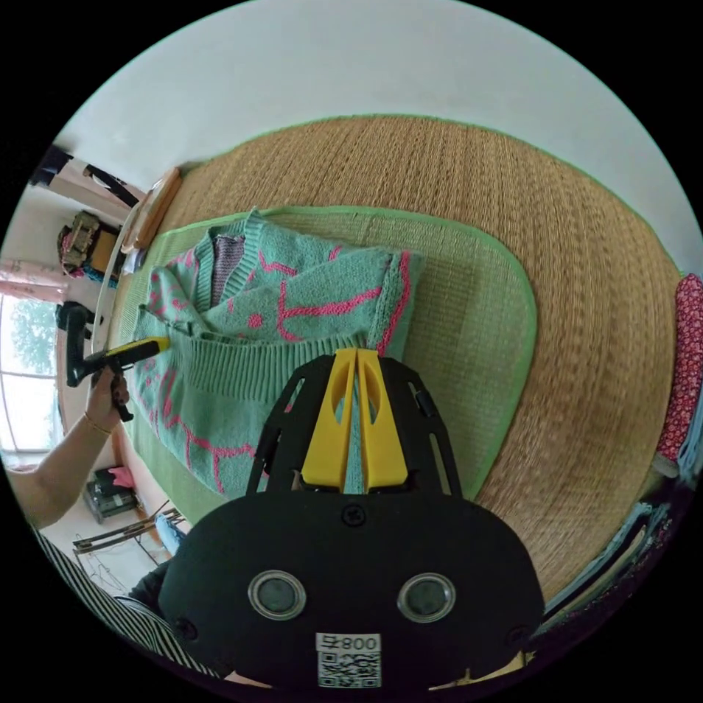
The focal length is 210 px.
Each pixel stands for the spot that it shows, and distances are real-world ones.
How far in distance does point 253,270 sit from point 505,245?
341 millimetres

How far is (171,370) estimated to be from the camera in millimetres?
275

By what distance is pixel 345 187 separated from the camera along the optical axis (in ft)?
0.832

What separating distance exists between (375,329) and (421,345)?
0.063m

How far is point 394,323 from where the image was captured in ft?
0.593

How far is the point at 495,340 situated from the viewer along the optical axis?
186 mm

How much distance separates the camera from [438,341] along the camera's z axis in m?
0.204

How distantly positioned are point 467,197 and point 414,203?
2.92 inches

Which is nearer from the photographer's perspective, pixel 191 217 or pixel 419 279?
pixel 419 279

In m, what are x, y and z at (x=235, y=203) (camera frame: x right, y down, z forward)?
(-0.242, -0.309, 0.327)

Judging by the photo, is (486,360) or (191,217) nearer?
(486,360)

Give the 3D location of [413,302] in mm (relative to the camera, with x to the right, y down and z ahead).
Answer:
(67, -53, 215)

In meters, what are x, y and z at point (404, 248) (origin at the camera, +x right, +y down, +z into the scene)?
(0.062, -0.121, 0.222)

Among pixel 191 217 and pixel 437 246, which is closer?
pixel 437 246

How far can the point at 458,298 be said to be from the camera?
7.95 inches

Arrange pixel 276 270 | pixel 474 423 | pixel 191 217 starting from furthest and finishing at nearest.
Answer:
pixel 191 217 > pixel 276 270 > pixel 474 423

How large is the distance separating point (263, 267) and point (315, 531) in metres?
0.302

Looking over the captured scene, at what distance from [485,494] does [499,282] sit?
9.54 inches

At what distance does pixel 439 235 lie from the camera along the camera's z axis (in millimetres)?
210

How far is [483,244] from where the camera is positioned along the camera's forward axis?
0.195m

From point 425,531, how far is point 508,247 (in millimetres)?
282

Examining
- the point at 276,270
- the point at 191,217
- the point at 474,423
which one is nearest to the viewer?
the point at 474,423

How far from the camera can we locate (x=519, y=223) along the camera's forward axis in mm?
181
